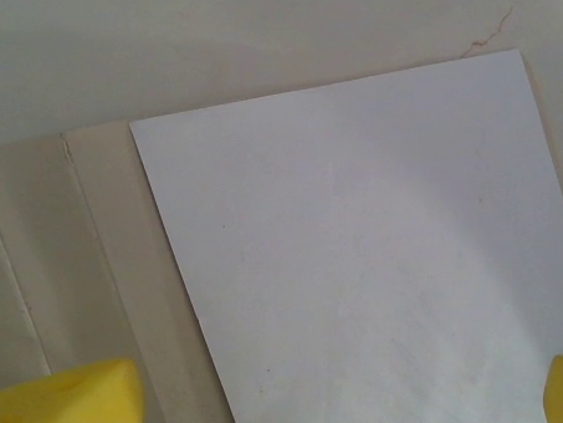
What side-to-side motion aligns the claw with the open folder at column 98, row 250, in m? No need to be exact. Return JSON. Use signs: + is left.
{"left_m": 0.06}
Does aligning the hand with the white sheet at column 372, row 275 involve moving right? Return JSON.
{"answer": true}
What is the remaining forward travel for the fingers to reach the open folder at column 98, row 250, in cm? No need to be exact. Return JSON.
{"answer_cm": 4}
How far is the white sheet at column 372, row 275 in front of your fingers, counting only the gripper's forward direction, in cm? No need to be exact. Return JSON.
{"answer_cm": 8}
